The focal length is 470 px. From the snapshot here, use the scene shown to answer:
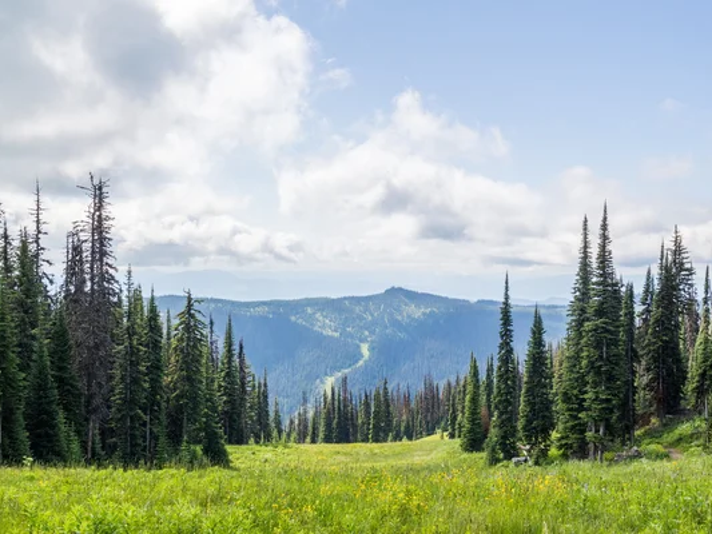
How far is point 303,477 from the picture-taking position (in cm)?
994

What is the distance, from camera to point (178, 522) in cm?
584

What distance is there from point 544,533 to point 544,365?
159 feet

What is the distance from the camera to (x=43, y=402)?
29.5 m

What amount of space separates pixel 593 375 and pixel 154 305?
122 ft

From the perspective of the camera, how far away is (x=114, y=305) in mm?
35581

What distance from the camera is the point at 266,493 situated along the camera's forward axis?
26.2 feet

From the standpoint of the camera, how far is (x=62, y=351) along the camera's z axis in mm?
33937

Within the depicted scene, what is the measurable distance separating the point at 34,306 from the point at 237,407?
38.4 meters

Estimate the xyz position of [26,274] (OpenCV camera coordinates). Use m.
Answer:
(-25.58, 0.57, 36.52)

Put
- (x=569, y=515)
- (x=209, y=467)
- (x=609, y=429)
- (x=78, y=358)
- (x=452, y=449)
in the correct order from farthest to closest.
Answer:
(x=452, y=449) → (x=609, y=429) → (x=78, y=358) → (x=209, y=467) → (x=569, y=515)

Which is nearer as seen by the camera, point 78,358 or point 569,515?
point 569,515

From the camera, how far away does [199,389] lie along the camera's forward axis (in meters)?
45.0

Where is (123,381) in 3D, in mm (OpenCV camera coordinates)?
(-18407, 9045, 37269)

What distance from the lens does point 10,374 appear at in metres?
26.9

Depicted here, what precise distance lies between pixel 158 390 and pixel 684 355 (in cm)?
5410

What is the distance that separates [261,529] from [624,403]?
1875 inches

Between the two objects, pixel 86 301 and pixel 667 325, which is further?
pixel 667 325

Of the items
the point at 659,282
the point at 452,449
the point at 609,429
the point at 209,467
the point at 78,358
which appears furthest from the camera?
the point at 452,449

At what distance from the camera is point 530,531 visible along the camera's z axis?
6.31 m

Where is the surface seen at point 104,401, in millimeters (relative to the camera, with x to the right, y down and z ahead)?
(-19570, 10463, 36680)

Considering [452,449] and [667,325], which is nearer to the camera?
[667,325]

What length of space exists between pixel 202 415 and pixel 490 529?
4100 centimetres
